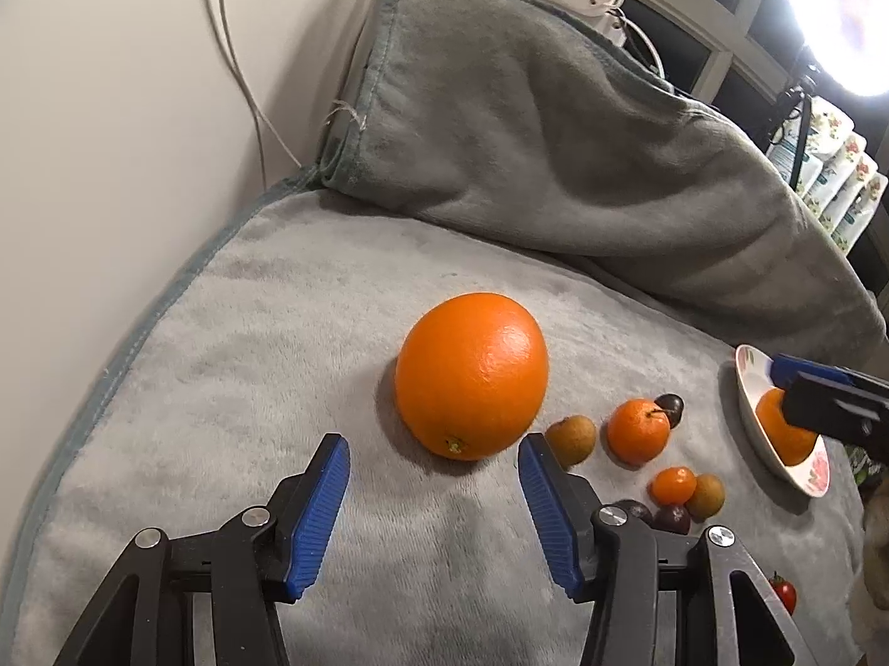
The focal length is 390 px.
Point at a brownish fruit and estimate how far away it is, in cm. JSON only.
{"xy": [572, 436], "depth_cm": 16.9}
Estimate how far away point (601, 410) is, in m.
0.213
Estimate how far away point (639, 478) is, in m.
0.187
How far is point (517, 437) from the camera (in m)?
0.149
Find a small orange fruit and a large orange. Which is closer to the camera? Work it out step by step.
Small orange fruit: pixel (638, 428), depth ≈ 18.1 cm
Large orange: pixel (471, 363), depth ≈ 13.6 cm
Depths: 13.6 < 18.1
Closer to the camera: large orange
